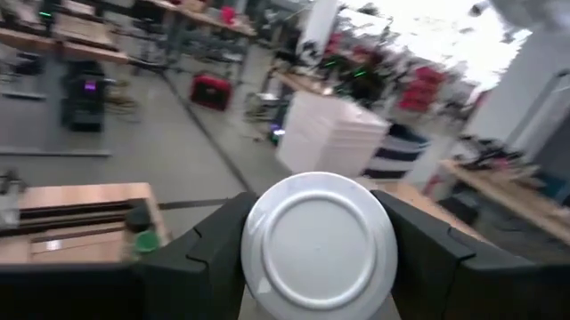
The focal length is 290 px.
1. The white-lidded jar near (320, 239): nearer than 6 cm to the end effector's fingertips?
yes
